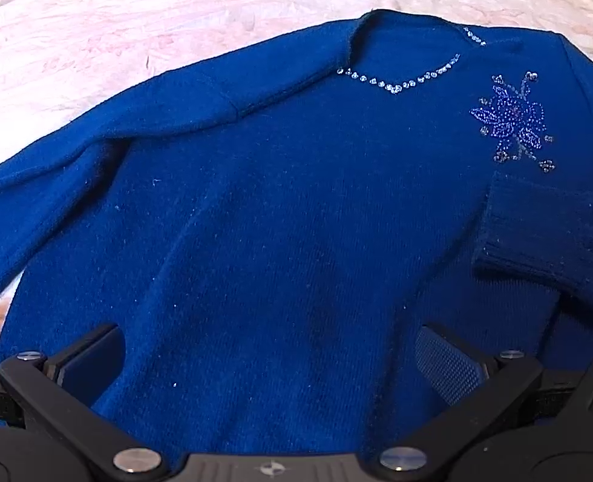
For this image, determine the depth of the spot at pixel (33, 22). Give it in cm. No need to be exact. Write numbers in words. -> forty-eight centimetres
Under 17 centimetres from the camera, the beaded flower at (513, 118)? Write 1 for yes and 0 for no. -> 0
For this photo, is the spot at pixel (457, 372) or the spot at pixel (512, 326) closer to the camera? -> the spot at pixel (457, 372)
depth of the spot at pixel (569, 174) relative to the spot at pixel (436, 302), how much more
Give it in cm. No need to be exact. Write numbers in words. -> five centimetres
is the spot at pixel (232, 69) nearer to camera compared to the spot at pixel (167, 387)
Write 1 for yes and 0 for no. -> 0
